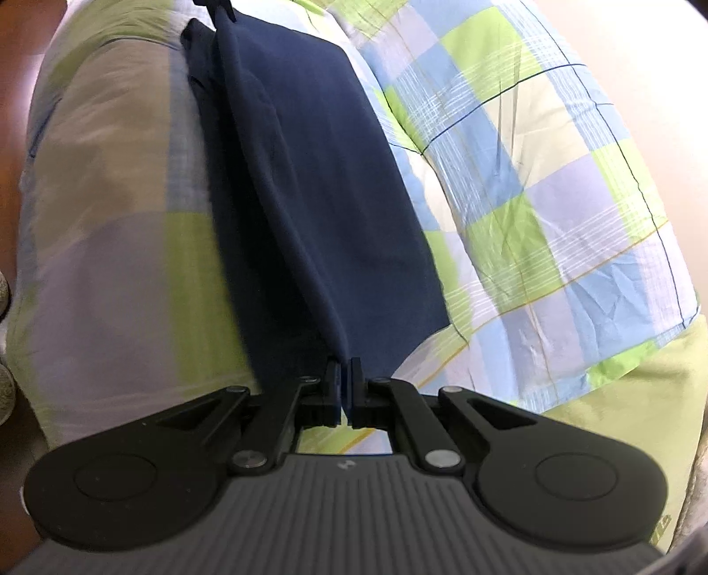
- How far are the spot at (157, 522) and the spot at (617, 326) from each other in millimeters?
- 627 millimetres
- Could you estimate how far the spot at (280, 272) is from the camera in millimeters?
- 197 millimetres
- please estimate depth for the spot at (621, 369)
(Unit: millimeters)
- 414 millimetres
